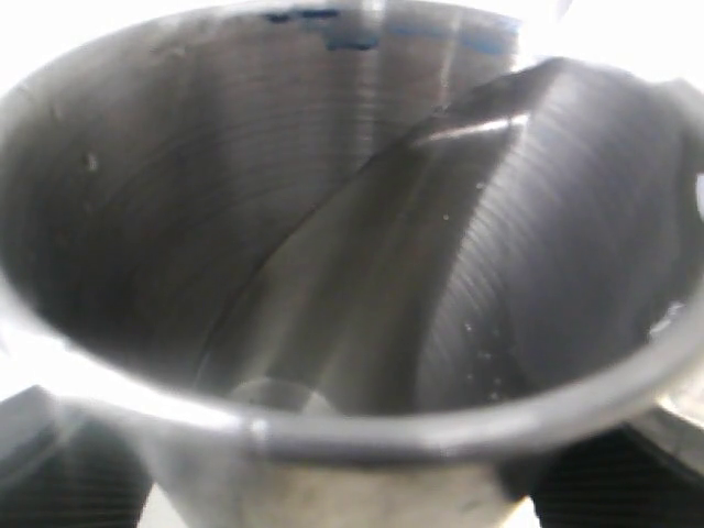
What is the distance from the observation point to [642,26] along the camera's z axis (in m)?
0.381

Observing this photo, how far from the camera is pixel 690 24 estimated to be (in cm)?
34.9

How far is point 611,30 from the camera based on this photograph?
1.319 ft
